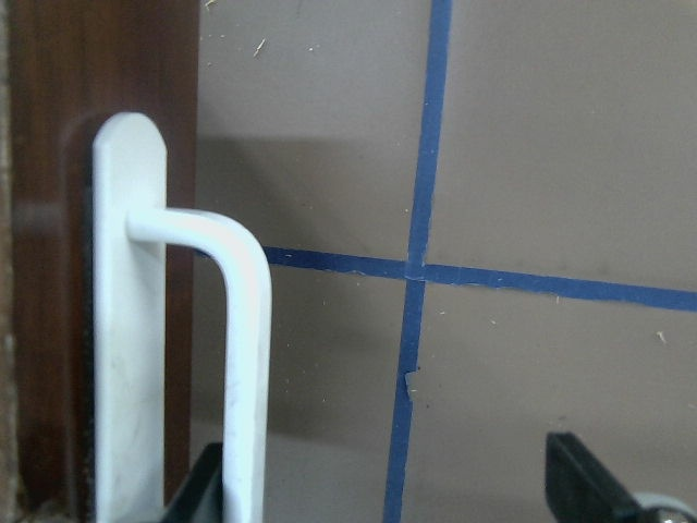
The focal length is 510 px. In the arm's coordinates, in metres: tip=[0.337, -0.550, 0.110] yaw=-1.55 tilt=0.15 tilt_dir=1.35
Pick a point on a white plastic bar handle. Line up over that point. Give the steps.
White plastic bar handle: pixel (245, 361)
Going straight down, the gripper lands at: (404, 356)
Offset right in the image ≈ -0.030 m
Offset up in the image ≈ 0.038 m
Image right, in the arm's axes = (cos(yaw), sin(yaw)) = (cos(-1.55), sin(-1.55)) = (0.021, -1.000)
Image up, in the arm's axes = (-sin(yaw), cos(yaw)) = (1.000, 0.021)
Move = offset right × image right + offset up × image up = -0.030 × (0.021, -1.000) + 0.038 × (1.000, 0.021) = (0.037, 0.031) m
Goal = tip + move = (0.337, -0.550) + (0.037, 0.031) = (0.374, -0.519) m
Length of the move = √(0.037² + 0.031²) = 0.048 m
Lined up before the move (within 0.02 m)? 0.048 ≥ 0.02, so no
